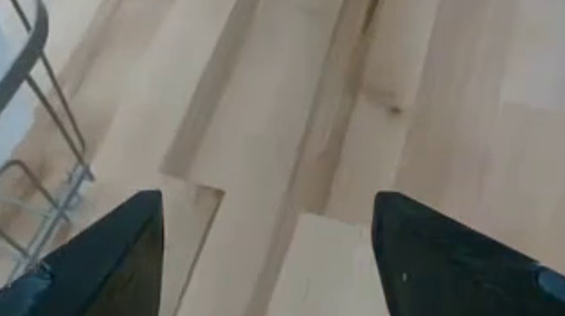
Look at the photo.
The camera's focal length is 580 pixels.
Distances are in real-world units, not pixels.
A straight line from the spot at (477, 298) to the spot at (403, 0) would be 33 centimetres long.
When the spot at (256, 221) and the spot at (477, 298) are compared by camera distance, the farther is the spot at (256, 221).
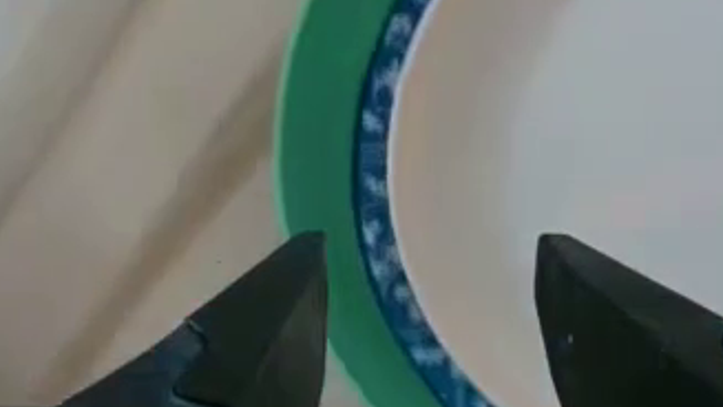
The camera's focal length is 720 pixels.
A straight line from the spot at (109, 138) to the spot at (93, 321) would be 8 centimetres long.
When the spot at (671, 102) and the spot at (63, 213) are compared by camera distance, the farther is the spot at (63, 213).
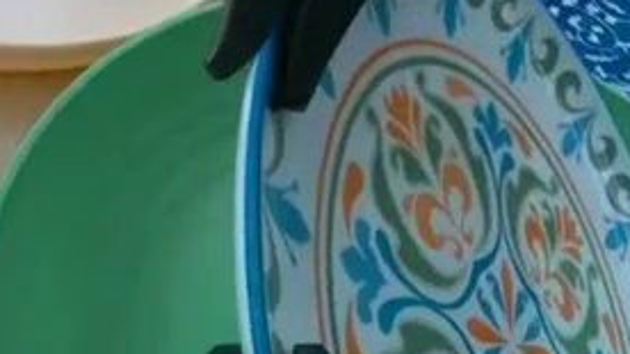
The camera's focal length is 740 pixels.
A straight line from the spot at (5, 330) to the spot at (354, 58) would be 9 centimetres long.
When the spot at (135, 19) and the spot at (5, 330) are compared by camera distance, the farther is the spot at (135, 19).
